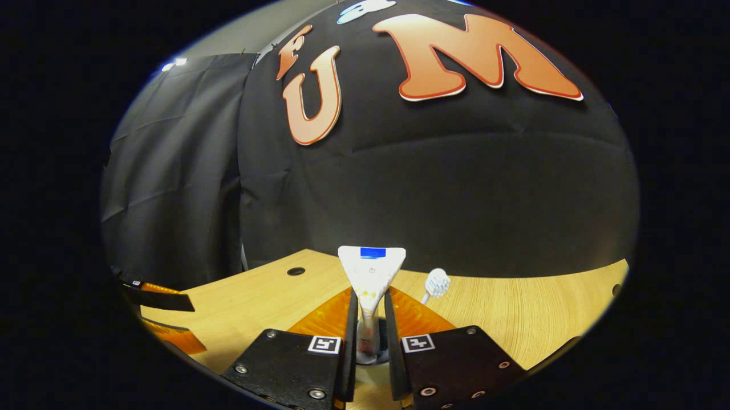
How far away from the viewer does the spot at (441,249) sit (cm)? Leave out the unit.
33.4
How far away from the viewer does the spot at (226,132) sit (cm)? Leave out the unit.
55.3
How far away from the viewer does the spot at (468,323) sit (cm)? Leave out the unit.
20.1
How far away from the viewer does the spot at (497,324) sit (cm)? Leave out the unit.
17.2
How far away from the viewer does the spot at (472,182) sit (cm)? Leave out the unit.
25.2
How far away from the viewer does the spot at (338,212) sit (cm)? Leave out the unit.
46.7
